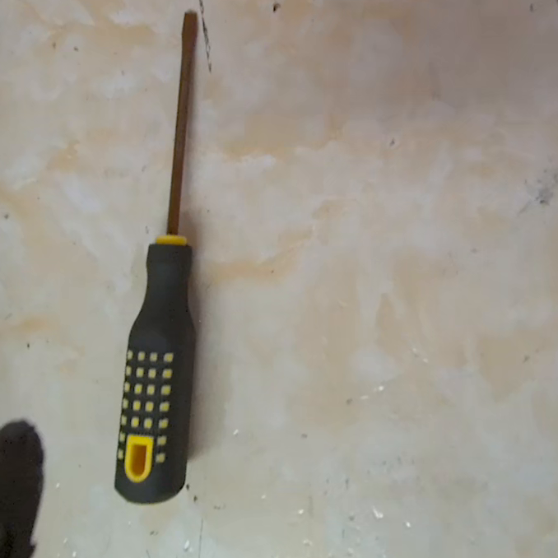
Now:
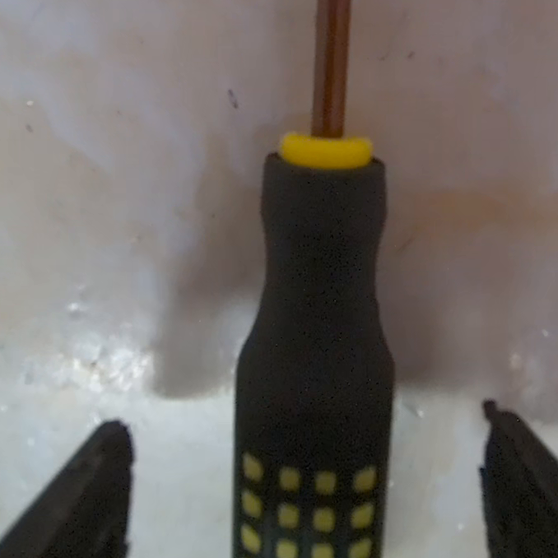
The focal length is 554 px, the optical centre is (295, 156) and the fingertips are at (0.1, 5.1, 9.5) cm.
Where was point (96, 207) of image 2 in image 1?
[93, 274]
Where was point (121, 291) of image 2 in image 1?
[99, 312]
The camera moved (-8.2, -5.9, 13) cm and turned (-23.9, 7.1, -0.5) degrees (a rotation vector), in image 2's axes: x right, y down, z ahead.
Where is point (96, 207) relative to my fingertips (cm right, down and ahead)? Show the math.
In image 1: (93, 274)
Lens distortion: small, but non-square pixels can throw off triangulation
Depth by eye ≈ 9.3 cm
Right of the camera = (x - centre x) · depth / focal length = (96 - 295) · 9.3 / 554 = -3.3 cm
Down from the camera = (y - centre y) · depth / focal length = (207 - 156) · 9.3 / 554 = 0.9 cm
Offset = (right, down, depth) - fingertips = (-3.3, 0.9, 9.3) - (0.1, 5.1, 9.5) = (-3.4, -4.2, -0.2) cm
If I closed now, would that point be between the fingertips? no
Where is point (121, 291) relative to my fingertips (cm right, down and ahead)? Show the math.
In image 1: (99, 312)
Lens distortion: small
Without the rotation = (99, 312) rotated by (23.9, -7.1, 0.5) degrees = (24, 76)
Shift in y = 76 - 291 = -215 px
Pixels from centre = 76 - 156 = -80 px
Depth = (focal length · move down - pixels from centre · move ahead) / shift = (554 · (-5.9) - (-80) · 13) / (-215) = (-3268.6 - (-1040)) / (-215) = -2228.6 / (-215) = 10.4 cm
Right of the camera = (x - centre x) · depth / focal length = (121 - 295) · 10.4 / 554 = -3.3 cm
Down from the camera = (y - centre y) · depth / focal length = (291 - 156) · 10.4 / 554 = 2.5 cm
Offset = (right, down, depth) - fingertips = (-3.3, 2.5, 10.4) - (0.1, 5.1, 9.5) = (-3.4, -2.6, 0.9) cm
If I closed now, would that point be between the fingertips? no
